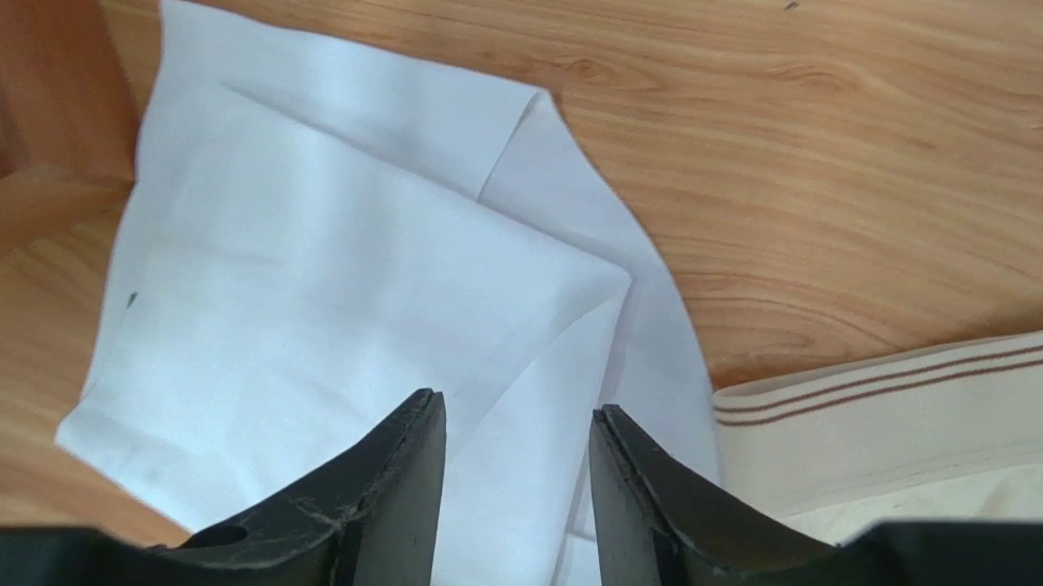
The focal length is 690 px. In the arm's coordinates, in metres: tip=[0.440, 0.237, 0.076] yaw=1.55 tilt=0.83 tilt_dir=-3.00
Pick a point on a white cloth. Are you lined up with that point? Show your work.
White cloth: at (382, 244)
Going straight down, the gripper lands at: (551, 380)
Error right in the image ~ -0.052 m
Error up in the image ~ 0.041 m
Image right, in the arm's axes = (cos(yaw), sin(yaw)) = (cos(1.55), sin(1.55)) = (0.021, 1.000)
Image up, in the arm's axes = (-sin(yaw), cos(yaw)) = (-1.000, 0.021)
Move = error right * image right + error up * image up = -0.052 * (0.021, 1.000) + 0.041 * (-1.000, 0.021) = (-0.042, -0.051) m
New position = tip + move = (0.440, 0.237) + (-0.042, -0.051) = (0.398, 0.186) m
Length of the move = sqrt((-0.042)**2 + (-0.051)**2) = 0.066 m
Lined up (within 0.02 m)? 0.066 >= 0.02, so no
